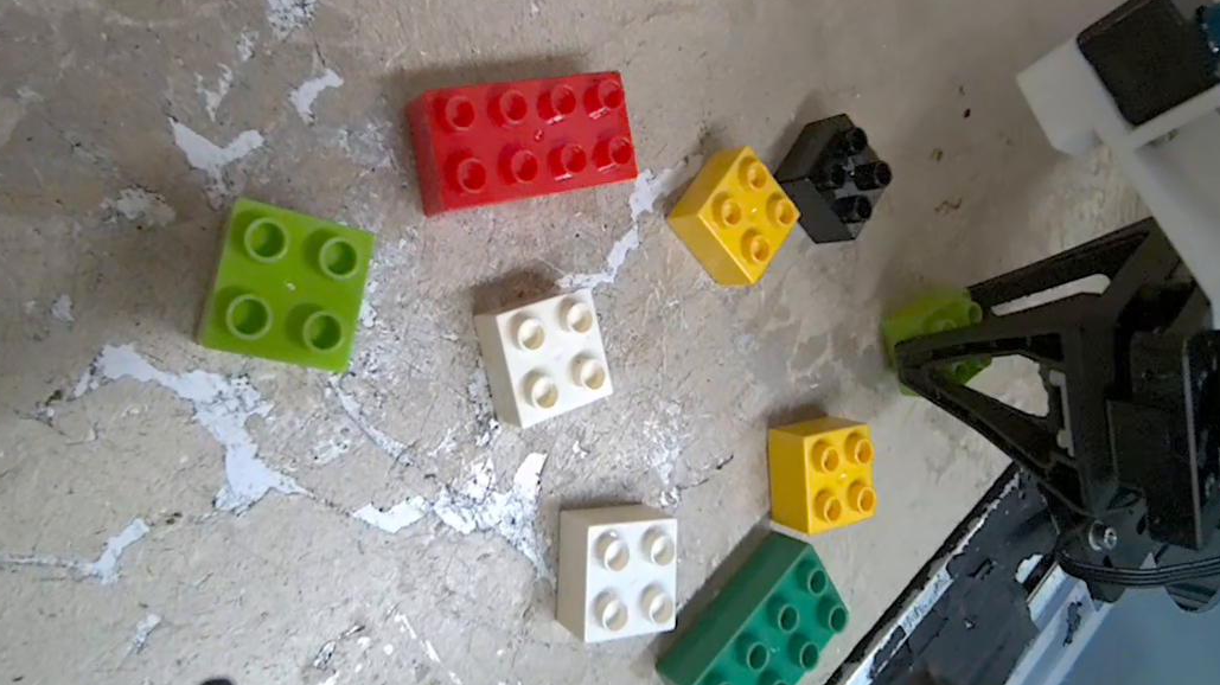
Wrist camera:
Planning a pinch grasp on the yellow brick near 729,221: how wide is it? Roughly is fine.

About 0.04 m.

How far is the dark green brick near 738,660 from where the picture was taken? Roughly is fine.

About 0.26 m.

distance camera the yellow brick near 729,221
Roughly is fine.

About 0.26 m.

